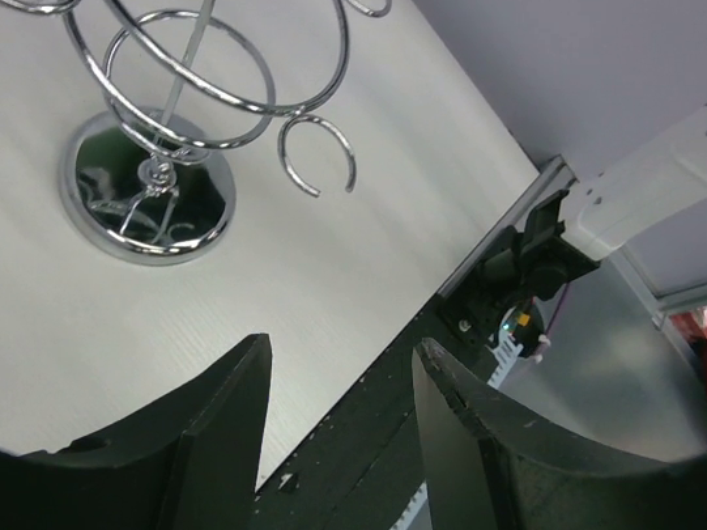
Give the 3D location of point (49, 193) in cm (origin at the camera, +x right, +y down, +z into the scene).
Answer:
(-24.4, -5.8, 40.0)

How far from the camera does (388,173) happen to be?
2.010ft

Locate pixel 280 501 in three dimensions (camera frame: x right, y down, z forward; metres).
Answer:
(-0.061, 0.196, 0.412)

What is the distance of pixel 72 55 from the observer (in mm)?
450

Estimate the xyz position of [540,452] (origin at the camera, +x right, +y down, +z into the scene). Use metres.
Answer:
(0.026, 0.026, 0.070)

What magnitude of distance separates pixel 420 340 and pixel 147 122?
37.3 cm

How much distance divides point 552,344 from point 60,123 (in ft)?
1.97

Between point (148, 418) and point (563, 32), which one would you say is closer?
point (148, 418)

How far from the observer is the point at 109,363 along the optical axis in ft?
1.25

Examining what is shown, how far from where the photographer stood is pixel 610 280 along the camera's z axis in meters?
0.79

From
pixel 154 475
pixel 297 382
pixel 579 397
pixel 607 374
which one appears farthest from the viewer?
pixel 607 374

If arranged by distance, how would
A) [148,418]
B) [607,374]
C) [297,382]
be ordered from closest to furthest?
[148,418]
[297,382]
[607,374]

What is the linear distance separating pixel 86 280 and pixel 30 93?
0.17m

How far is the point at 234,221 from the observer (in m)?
0.48

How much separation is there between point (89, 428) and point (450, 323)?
37.2cm

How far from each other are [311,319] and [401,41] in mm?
438

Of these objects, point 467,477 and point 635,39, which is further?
point 635,39

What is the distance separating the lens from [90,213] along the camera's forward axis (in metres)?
0.40

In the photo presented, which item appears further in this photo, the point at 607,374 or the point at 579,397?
the point at 607,374

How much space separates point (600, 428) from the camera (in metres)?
0.66

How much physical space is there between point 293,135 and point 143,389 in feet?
1.00

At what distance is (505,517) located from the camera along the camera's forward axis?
2.55 inches

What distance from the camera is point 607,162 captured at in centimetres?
79.6
